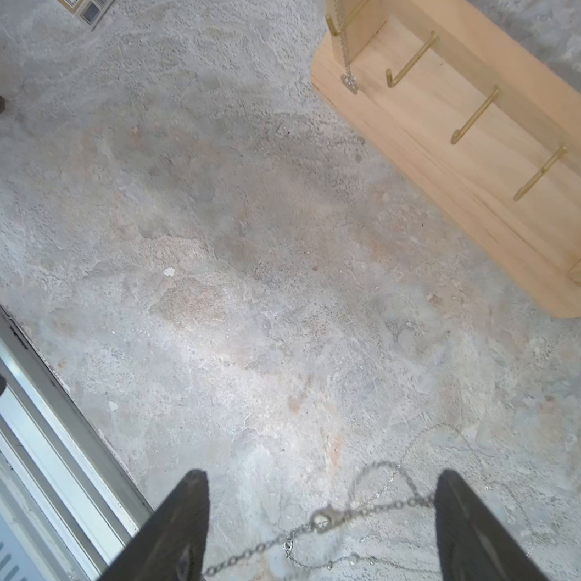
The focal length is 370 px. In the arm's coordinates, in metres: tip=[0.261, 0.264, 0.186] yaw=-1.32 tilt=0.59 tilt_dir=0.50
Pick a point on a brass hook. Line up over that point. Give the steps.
Brass hook: pixel (391, 80)
Where the gripper would land: (361, 377)
Offset right in the image ≈ 0.024 m
Offset up in the image ≈ 0.194 m
Image right, in the arm's axes = (cos(yaw), sin(yaw)) = (cos(-1.32), sin(-1.32)) = (0.248, -0.969)
Image up, in the arm's axes = (-sin(yaw), cos(yaw)) = (0.969, 0.248)
Move = offset right × image right + offset up × image up = 0.024 × (0.248, -0.969) + 0.194 × (0.969, 0.248) = (0.194, 0.025) m
New position = tip + move = (0.261, 0.264) + (0.194, 0.025) = (0.455, 0.289) m
Distance to move = √(0.194² + 0.025²) = 0.196 m
Already lined up (within 0.02 m)? 0.196 ≥ 0.02, so no
